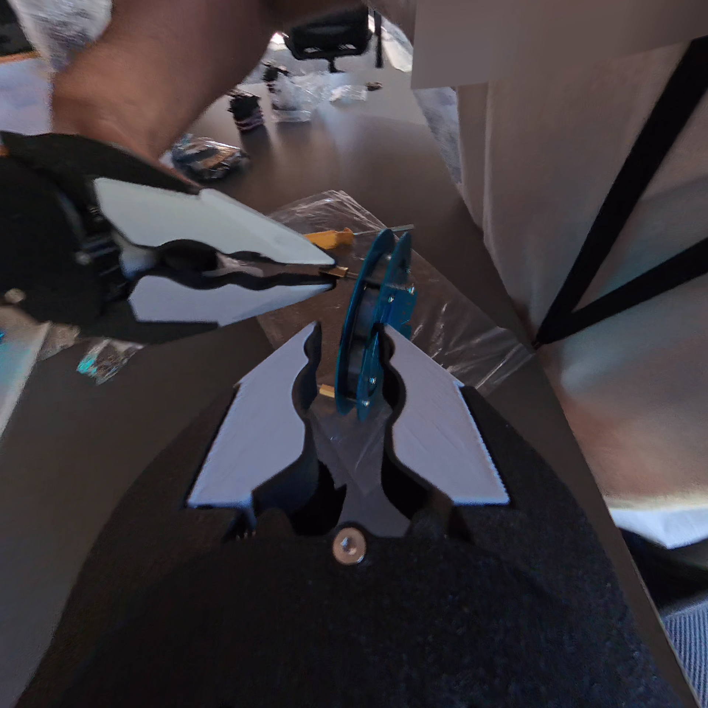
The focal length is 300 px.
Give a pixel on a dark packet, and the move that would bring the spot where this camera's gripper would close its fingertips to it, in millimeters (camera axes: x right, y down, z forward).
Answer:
(208, 157), offset (-196, -251, 248)

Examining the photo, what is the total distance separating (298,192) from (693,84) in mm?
345

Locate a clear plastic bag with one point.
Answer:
[451, 329]

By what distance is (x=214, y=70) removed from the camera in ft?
0.759

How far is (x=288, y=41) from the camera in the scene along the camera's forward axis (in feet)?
5.587

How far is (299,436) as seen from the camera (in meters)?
0.077

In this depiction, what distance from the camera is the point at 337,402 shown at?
0.155m

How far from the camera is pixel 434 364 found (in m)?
0.105

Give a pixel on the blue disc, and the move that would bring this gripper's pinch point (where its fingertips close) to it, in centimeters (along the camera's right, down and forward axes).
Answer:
(377,306), offset (1.1, -0.8, -1.1)

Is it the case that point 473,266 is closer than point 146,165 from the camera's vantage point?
No

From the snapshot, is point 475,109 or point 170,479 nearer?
point 170,479

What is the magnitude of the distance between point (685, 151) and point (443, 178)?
26.6 centimetres

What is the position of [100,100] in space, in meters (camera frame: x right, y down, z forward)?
(-0.157, -0.157, 0.184)

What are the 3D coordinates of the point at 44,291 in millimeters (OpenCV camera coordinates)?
(-147, -30, 141)

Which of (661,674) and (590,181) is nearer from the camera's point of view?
(661,674)

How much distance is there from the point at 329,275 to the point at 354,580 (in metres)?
0.133

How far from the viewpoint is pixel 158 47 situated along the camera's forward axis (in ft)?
0.677

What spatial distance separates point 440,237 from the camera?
0.326 meters

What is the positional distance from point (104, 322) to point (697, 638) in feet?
1.586

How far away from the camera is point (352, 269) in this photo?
1.015ft
